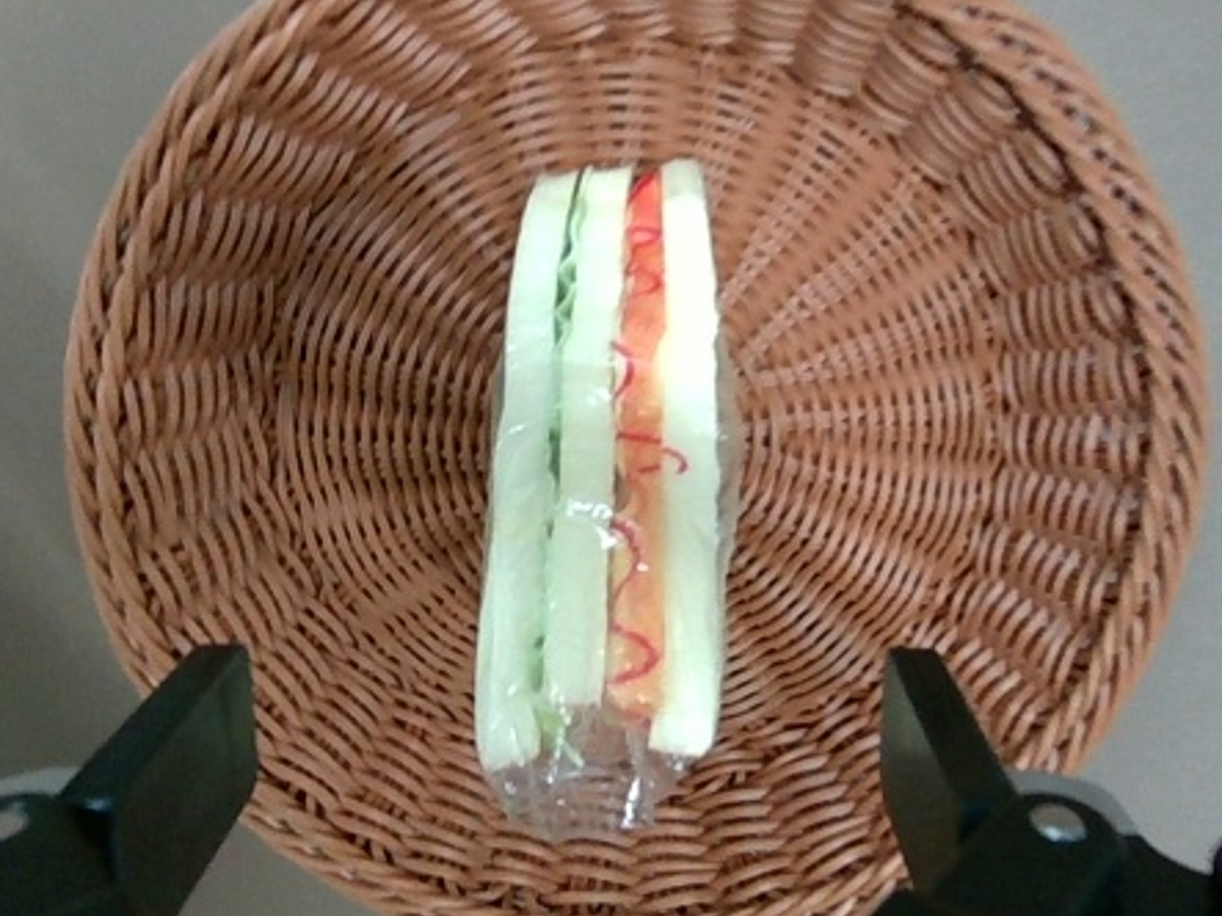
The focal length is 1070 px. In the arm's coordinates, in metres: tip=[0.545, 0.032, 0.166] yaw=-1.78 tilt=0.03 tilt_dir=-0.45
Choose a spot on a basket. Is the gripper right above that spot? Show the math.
Basket: pixel (238, 280)
Where the gripper would land: (593, 534)
Gap right in the picture ≈ -0.101 m
Gap up in the picture ≈ 0.046 m
Picture right, in the arm's axes = (cos(yaw), sin(yaw)) = (cos(-1.78), sin(-1.78)) = (-0.208, -0.978)
Picture up, in the arm's axes = (-sin(yaw), cos(yaw)) = (0.978, -0.208)
Move = gap right × picture right + gap up × picture up = -0.101 × (-0.208, -0.978) + 0.046 × (0.978, -0.208) = (0.066, 0.089) m
New position = tip + move = (0.545, 0.032) + (0.066, 0.089) = (0.611, 0.121) m
Length of the move = √(0.066² + 0.089²) = 0.111 m
Lined up (within 0.02 m)? 0.111 ≥ 0.02, so no
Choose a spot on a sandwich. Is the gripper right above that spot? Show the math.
Sandwich: pixel (608, 500)
Where the gripper would land: (593, 534)
Gap right in the picture ≈ 0.003 m
Gap up in the picture ≈ 0.005 m
Picture right, in the arm's axes = (cos(yaw), sin(yaw)) = (cos(-1.78), sin(-1.78)) = (-0.208, -0.978)
Picture up, in the arm's axes = (-sin(yaw), cos(yaw)) = (0.978, -0.208)
Move = gap right × picture right + gap up × picture up = 0.003 × (-0.208, -0.978) + 0.005 × (0.978, -0.208) = (0.004, -0.004) m
New position = tip + move = (0.545, 0.032) + (0.004, -0.004) = (0.549, 0.028) m
Length of the move = √(0.004² + (-0.004)²) = 0.006 m
Lined up (within 0.02 m)? 0.006 < 0.02, so yes
